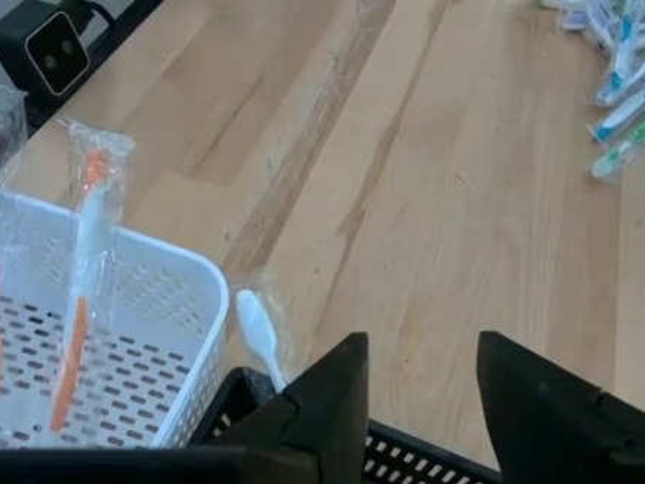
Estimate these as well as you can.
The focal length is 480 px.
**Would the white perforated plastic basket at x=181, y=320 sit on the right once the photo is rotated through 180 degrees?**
yes

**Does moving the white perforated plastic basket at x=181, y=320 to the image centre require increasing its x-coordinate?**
yes

